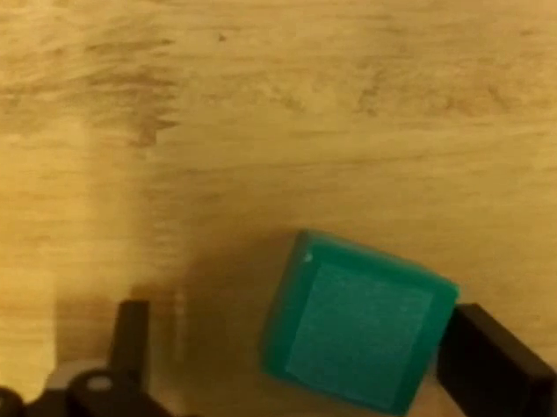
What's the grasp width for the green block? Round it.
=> 4 cm
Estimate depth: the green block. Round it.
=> 14 cm
